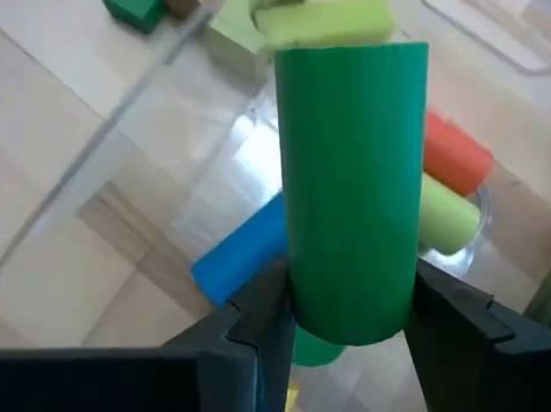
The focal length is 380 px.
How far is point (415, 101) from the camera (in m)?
0.071
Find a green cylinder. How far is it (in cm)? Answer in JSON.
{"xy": [351, 89], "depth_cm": 6.6}
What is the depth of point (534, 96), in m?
0.232
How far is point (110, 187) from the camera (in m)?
0.187
